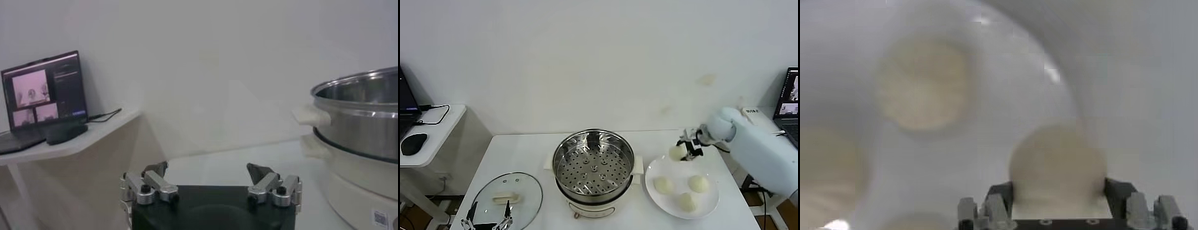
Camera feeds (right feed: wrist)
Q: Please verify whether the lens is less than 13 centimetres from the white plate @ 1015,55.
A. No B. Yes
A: A. No
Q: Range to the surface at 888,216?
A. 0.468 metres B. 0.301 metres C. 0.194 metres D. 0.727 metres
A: B. 0.301 metres
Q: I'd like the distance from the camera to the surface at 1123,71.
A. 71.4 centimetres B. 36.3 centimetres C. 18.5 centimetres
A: B. 36.3 centimetres
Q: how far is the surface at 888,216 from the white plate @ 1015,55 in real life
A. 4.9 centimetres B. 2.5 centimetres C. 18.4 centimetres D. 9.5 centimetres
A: C. 18.4 centimetres
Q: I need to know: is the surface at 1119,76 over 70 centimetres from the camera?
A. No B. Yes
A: A. No
